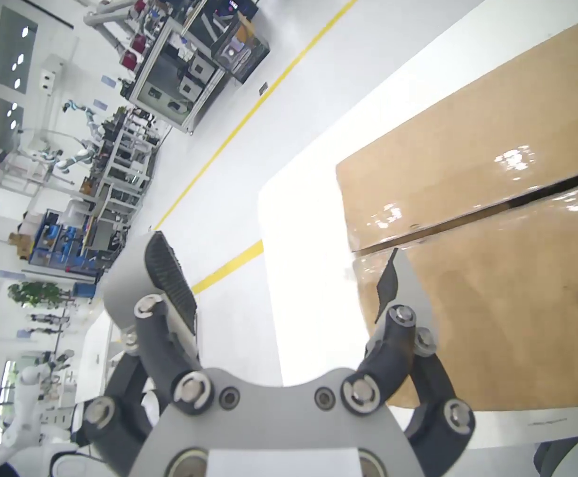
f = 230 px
Going by depth from the camera, is the spot at pixel (161,185) the nearer one relative to the spot at pixel (327,97)?
[A] No [B] Yes
[A]
Say the depth of the spot at pixel (62,224).
[A] 9.09 m [B] 4.17 m [C] 1.91 m
[B]
How far from the camera would you say the spot at pixel (82,181) is?
[A] 1.95 m [B] 0.44 m [C] 0.93 m [D] 4.09 m
[D]
is the spot at pixel (472,131) further away than 0.31 m from cam
[A] No [B] Yes
[A]
Estimate the distance from the camera to the spot at pixel (453,178).
[A] 0.31 m [B] 0.18 m
[B]
Along the viewing direction, how far away is the spot at pixel (225,322)?
[A] 4.66 m [B] 2.70 m [C] 1.56 m [D] 8.05 m
[C]
How much distance lies between the spot at pixel (472,131) and the spot at pixel (453,178), point to point?
[A] 0.04 m [B] 0.09 m
[A]
